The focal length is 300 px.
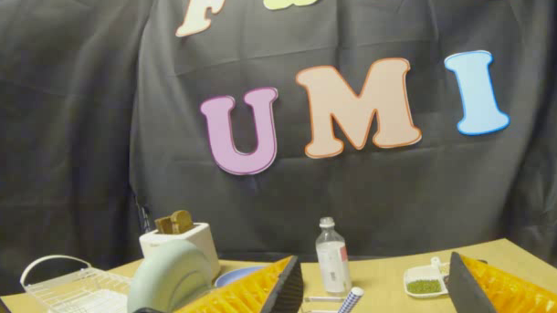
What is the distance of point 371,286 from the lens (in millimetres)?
593

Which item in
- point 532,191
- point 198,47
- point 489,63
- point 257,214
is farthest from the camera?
point 198,47

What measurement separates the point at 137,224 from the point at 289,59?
99.7 centimetres

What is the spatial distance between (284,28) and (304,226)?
85.2cm

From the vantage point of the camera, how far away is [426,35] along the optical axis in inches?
34.14

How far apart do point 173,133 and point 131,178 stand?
295 mm

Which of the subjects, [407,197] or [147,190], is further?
[147,190]

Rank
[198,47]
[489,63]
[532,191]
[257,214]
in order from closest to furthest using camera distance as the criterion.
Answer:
[532,191] → [489,63] → [257,214] → [198,47]

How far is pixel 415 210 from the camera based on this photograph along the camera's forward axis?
859 millimetres

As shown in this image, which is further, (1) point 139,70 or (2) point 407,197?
(1) point 139,70

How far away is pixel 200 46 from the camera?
3.966 feet

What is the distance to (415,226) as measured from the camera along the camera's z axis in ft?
2.806

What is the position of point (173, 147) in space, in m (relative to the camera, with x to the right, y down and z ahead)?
(-0.445, -0.037, 1.193)

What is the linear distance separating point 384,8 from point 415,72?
0.327m

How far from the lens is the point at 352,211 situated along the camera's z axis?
954mm

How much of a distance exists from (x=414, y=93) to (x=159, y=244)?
901 millimetres

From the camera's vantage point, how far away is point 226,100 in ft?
3.741

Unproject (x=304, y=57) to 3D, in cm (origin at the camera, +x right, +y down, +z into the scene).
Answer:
(7.8, -40.8, 103.6)

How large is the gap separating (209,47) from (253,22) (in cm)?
22.2

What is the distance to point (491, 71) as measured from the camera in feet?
2.482

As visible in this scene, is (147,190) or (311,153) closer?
(311,153)

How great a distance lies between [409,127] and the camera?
2.892 ft

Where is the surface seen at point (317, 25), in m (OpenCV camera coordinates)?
(0.116, -0.567, 1.031)
